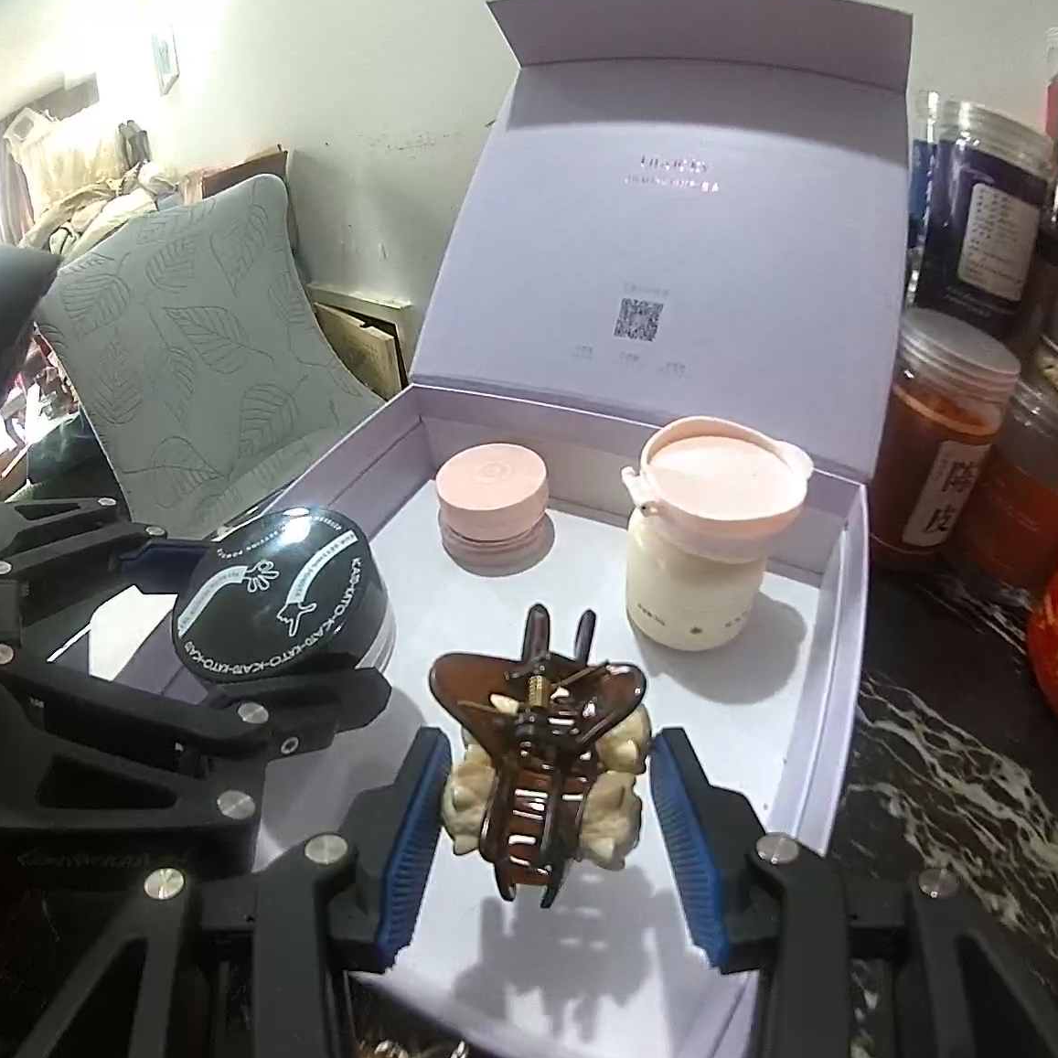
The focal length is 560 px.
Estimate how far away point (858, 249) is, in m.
0.182
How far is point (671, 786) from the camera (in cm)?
10.1
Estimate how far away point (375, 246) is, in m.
0.739
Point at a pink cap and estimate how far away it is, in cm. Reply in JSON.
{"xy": [489, 487], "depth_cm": 24.3}
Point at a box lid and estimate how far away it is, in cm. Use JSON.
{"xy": [678, 231], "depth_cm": 21.1}
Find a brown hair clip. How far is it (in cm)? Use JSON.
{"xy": [571, 702], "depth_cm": 11.4}
